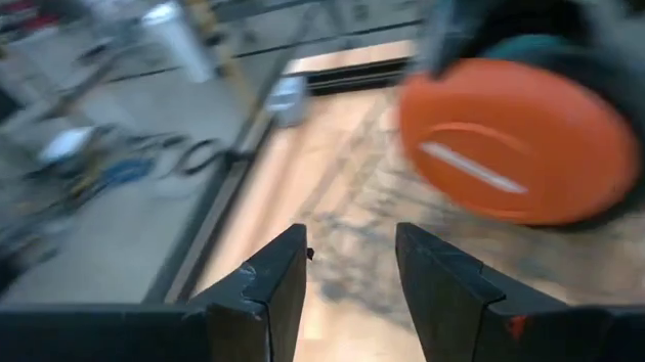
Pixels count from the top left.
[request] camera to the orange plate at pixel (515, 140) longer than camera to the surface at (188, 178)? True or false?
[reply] False
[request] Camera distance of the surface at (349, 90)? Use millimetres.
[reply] 716 mm
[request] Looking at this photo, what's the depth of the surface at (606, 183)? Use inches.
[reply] 8.7 in
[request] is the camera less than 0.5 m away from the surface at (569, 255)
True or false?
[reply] True
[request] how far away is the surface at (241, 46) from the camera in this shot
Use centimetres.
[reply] 320.4 cm
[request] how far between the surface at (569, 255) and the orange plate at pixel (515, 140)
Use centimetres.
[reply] 22.6 cm
